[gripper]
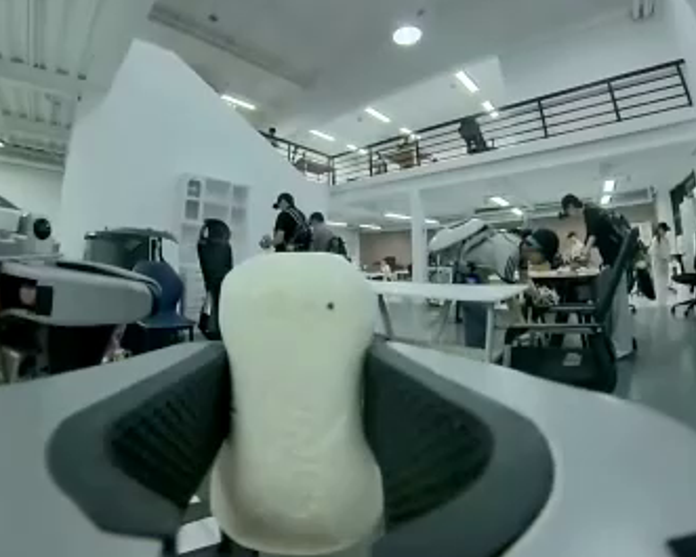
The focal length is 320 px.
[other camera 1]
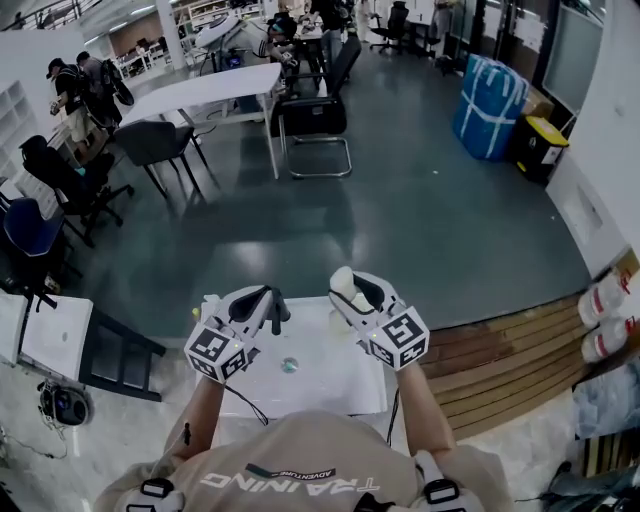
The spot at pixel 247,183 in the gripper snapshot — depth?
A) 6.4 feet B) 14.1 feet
B)
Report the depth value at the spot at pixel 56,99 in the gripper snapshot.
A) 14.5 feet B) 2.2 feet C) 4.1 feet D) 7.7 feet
D)
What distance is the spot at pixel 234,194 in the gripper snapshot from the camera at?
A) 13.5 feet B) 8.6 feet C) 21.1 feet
A)
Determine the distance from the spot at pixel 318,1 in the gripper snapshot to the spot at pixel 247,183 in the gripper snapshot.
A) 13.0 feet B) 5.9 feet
A)
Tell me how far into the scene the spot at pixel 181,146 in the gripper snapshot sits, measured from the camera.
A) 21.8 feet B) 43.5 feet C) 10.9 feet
C)
